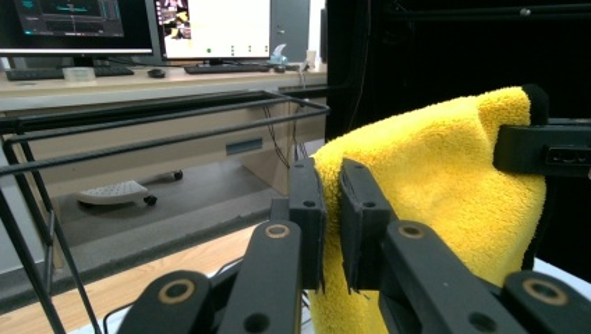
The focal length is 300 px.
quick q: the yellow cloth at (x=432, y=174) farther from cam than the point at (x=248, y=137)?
No

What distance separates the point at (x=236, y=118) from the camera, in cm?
Around 152.9cm.

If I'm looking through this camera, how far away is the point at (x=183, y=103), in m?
The camera is 1.016m from the point at (x=183, y=103).

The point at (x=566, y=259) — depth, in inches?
Roughly 39.6in from the viewpoint.

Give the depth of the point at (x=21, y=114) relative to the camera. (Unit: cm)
It's 102.3cm away.

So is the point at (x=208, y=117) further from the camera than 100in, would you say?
No

